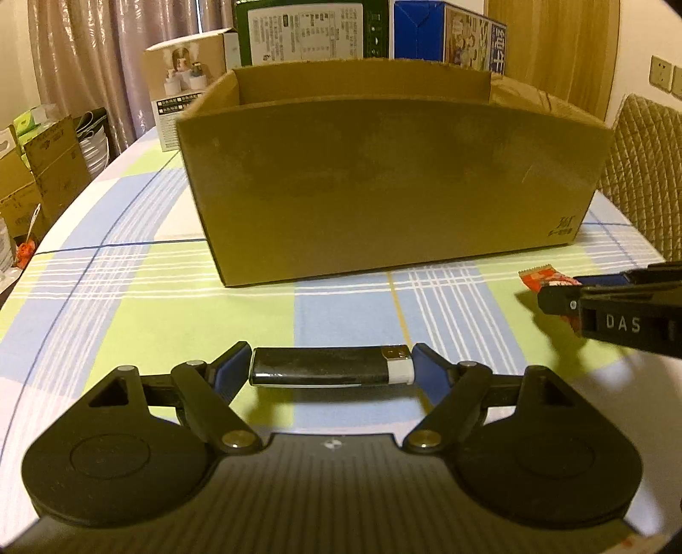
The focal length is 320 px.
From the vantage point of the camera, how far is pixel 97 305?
213 mm

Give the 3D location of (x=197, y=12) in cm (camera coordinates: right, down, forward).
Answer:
(-57.4, -109.6, 92.0)

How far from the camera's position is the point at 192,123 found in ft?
0.467

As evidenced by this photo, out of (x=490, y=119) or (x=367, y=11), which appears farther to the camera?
(x=367, y=11)

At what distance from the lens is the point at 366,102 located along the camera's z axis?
0.148 m

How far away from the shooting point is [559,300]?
15.9cm

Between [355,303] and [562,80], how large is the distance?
2.795 feet

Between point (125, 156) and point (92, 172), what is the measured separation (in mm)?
940

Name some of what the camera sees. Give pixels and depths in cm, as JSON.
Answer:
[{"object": "small white box", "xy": [188, 85], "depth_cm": 38.4}, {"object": "black lighter", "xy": [333, 367], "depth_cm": 14.3}, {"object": "candy packet", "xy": [548, 281], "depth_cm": 18.2}, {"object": "open brown cardboard box", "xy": [384, 188], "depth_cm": 18.7}]

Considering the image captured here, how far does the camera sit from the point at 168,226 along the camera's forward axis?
0.291 metres

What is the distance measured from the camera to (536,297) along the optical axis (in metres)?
0.213

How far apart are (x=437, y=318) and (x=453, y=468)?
0.161 meters

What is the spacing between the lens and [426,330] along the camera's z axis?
0.196 metres

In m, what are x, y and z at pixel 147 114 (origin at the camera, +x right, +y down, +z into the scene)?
(-0.896, -0.752, 1.210)

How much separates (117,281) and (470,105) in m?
0.300

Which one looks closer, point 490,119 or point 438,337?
point 490,119

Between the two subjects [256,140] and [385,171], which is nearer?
[256,140]

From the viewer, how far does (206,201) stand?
0.176 meters
